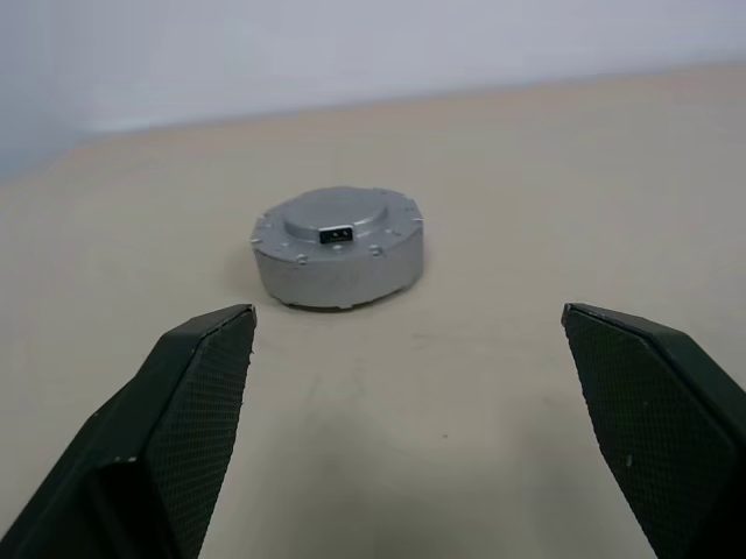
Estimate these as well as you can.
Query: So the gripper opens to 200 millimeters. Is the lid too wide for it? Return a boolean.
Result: False
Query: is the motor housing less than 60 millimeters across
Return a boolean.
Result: False
